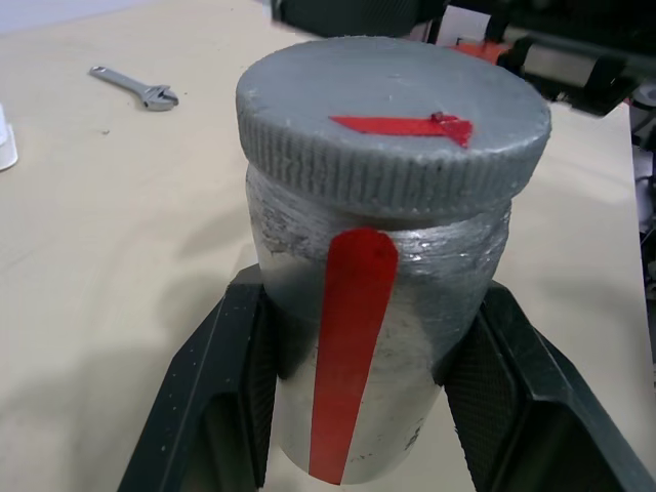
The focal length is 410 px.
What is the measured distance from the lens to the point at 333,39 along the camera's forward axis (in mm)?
81

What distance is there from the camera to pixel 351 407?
0.243 ft

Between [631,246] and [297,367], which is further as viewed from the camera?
[631,246]

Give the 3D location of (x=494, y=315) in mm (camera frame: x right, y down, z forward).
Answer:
(29, 12, 70)

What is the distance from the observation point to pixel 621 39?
0.320ft

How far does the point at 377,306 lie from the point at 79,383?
204 millimetres

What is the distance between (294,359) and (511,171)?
0.048 meters

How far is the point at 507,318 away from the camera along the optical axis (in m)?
0.069

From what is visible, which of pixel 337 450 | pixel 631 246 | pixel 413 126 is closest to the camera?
pixel 413 126

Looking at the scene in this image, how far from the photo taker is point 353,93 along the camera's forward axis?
6.1 cm

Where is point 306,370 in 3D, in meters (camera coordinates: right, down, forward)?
(-0.004, 0.022, 0.072)

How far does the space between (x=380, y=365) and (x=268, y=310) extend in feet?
0.074

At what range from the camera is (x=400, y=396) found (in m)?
0.073

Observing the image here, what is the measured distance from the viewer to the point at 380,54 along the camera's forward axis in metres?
0.074

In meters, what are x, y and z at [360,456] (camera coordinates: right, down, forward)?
(0.007, 0.045, 0.086)

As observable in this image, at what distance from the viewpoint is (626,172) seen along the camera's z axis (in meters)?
0.422

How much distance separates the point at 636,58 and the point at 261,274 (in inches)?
4.11

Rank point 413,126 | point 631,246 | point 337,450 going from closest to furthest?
point 413,126 → point 337,450 → point 631,246

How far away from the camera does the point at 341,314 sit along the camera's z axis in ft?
0.201

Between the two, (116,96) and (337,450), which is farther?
(116,96)

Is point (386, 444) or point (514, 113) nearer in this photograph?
point (514, 113)
